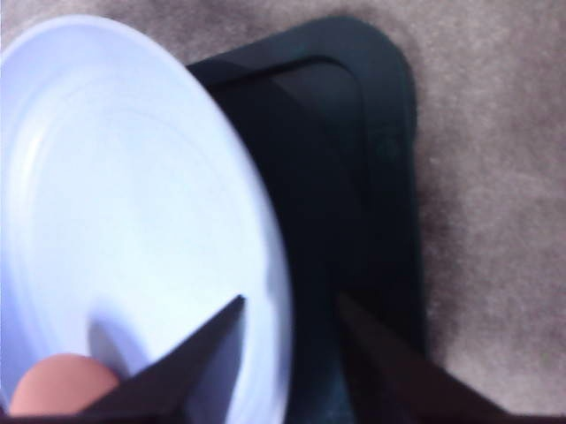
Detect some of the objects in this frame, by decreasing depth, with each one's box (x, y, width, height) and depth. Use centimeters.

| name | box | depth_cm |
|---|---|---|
| orange ball | [9, 353, 110, 63] | 16.3 |
| white plate | [0, 16, 291, 408] | 15.6 |
| dark green plastic tray | [188, 18, 238, 405] | 11.9 |

